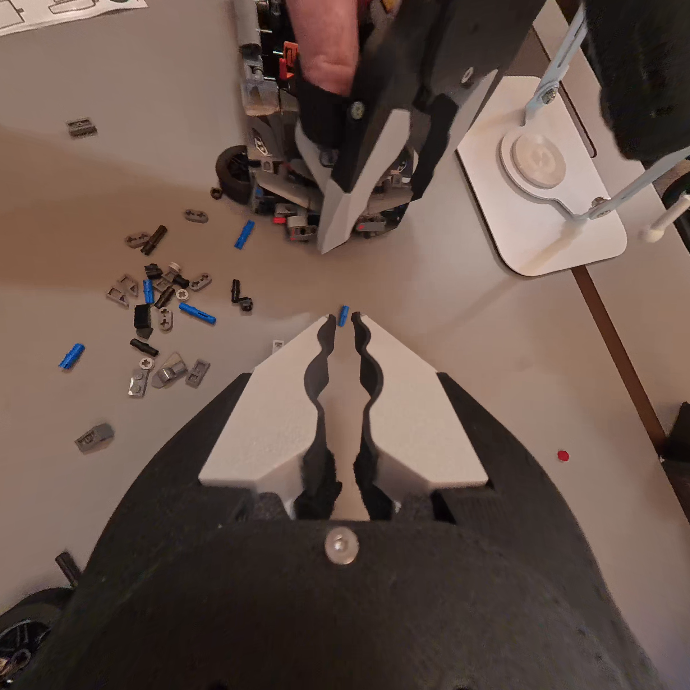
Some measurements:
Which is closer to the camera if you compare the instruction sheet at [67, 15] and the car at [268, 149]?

car

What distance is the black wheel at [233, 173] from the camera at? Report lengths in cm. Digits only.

21.3

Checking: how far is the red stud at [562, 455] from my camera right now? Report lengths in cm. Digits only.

23.5

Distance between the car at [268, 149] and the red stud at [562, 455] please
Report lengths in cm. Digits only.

31.6

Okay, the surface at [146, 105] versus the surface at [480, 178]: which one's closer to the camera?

surface at [146, 105]

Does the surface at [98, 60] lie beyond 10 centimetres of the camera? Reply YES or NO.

YES

